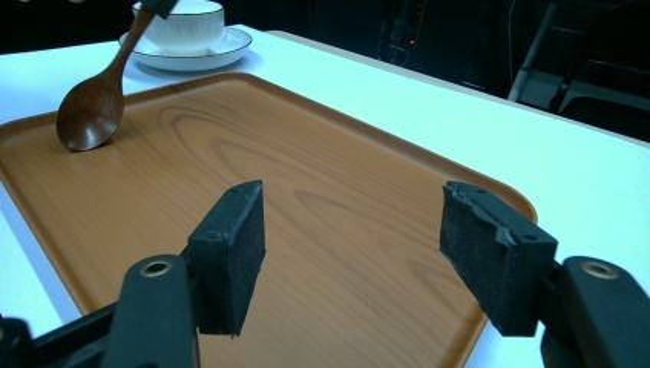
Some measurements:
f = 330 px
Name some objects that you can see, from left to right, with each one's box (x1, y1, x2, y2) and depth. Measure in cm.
1. brown wooden tray: [0, 74, 535, 366]; 20.1 cm
2. white saucer: [130, 28, 251, 72]; 49.4 cm
3. white cup: [143, 0, 224, 55]; 42.3 cm

